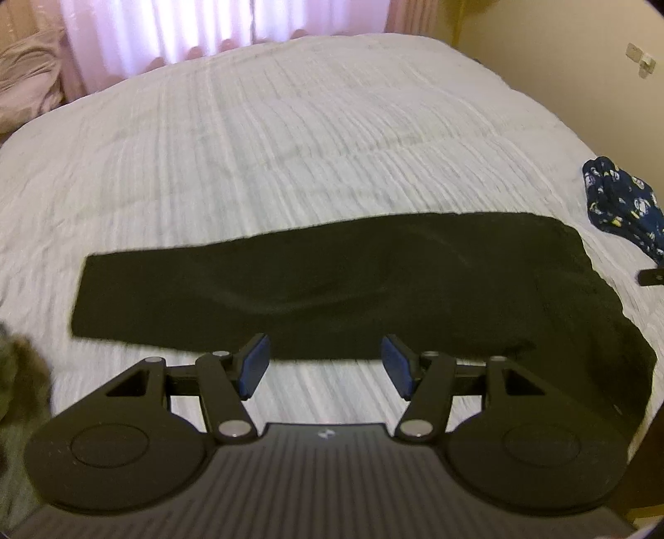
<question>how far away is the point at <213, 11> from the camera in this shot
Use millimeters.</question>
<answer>I'd say 1054 mm.</answer>
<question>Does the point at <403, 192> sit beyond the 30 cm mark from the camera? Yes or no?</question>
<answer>yes</answer>
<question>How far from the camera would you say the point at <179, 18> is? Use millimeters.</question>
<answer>Estimated at 1009 mm.</answer>
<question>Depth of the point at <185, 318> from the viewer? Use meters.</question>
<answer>Close to 0.32 m.</answer>
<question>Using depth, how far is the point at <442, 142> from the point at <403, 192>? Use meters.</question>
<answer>~0.19 m</answer>
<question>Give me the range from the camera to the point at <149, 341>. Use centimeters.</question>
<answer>Maybe 30 cm.</answer>
